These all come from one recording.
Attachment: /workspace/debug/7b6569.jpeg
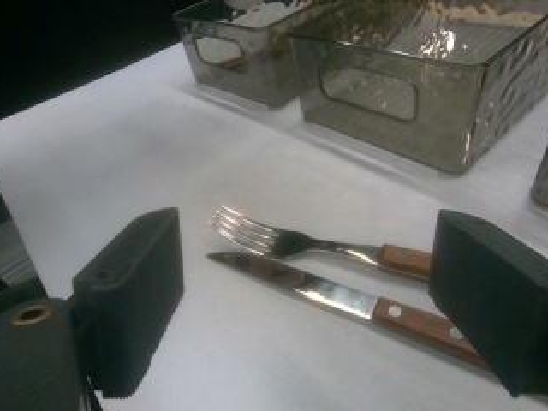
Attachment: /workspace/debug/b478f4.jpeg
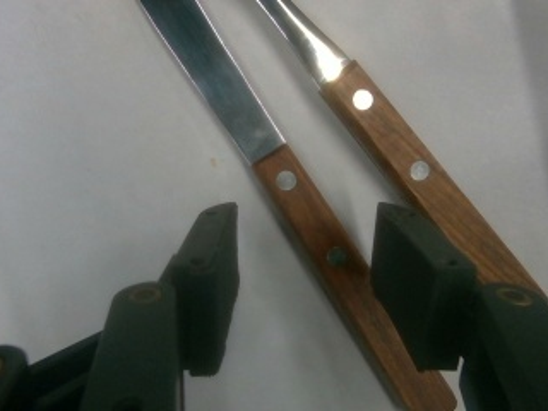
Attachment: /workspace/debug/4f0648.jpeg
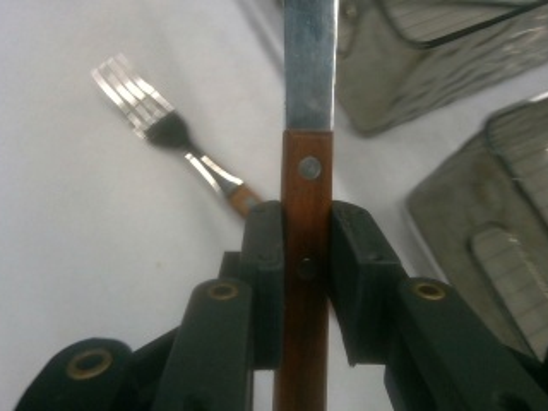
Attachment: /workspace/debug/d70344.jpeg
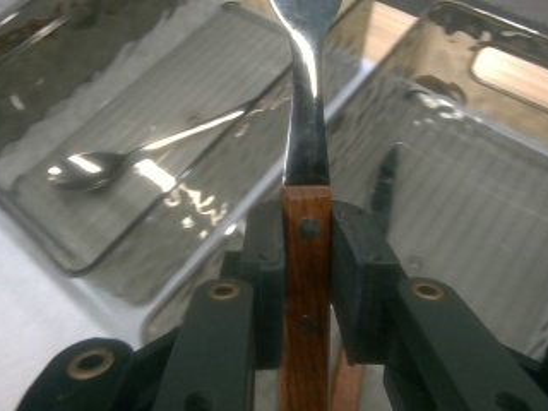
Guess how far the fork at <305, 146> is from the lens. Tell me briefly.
The fork at <305, 146> sits about 8.7 centimeters away.
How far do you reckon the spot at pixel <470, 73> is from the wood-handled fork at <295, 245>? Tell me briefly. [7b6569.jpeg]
About 13.5 centimeters apart.
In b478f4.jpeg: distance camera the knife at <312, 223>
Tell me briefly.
I'd say 11.5 centimeters.
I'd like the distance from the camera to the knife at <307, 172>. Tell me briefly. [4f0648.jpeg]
8.8 centimeters.
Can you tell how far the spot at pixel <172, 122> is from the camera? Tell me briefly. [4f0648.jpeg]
The depth is 21.5 centimeters.
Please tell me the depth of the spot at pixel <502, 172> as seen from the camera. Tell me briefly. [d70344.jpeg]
It's 26.0 centimeters away.
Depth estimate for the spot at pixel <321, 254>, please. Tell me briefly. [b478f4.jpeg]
11.5 centimeters, roughly.
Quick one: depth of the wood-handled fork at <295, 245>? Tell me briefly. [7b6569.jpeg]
Roughly 22.6 centimeters from the viewpoint.
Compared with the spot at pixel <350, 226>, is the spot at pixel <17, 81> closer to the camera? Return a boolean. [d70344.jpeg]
false
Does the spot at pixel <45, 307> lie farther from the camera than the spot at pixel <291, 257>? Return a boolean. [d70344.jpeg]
true
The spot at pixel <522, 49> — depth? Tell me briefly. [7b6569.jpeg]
It's roughly 21.8 centimeters from the lens.
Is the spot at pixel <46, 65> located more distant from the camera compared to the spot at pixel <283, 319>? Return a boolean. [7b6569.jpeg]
true
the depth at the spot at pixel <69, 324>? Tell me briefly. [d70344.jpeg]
The spot at pixel <69, 324> sits about 22.9 centimeters away.
